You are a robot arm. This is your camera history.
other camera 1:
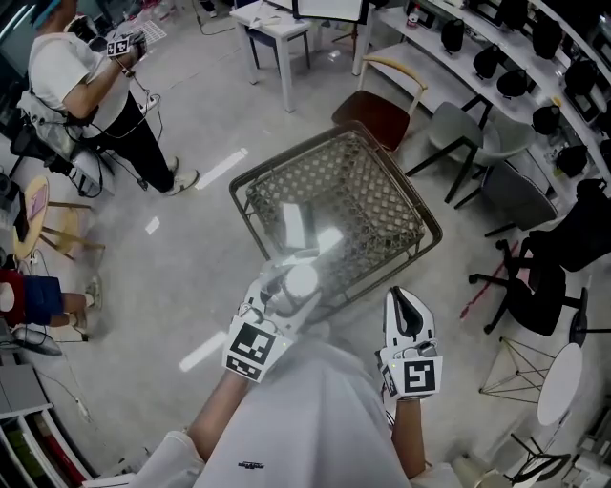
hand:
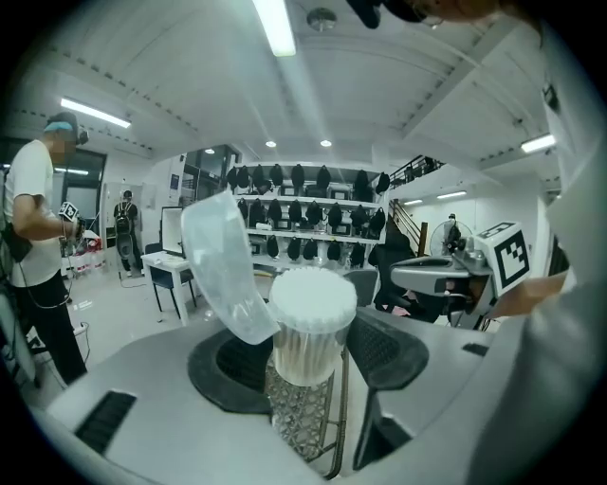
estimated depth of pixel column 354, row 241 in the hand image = 1.58 metres
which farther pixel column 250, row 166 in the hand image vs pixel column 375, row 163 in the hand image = Pixel column 375, row 163 in the hand image
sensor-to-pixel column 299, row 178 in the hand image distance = 1.51 metres
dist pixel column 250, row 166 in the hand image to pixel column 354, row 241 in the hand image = 1.51 metres
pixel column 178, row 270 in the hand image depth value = 0.95 metres
